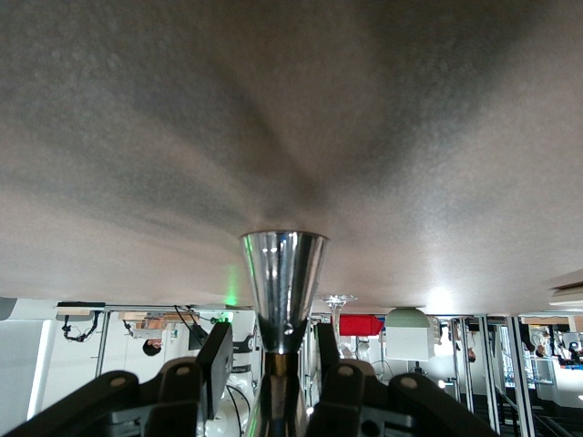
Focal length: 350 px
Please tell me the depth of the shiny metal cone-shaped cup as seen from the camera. 14.3 cm or so.
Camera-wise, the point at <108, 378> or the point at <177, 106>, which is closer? That's the point at <177, 106>.
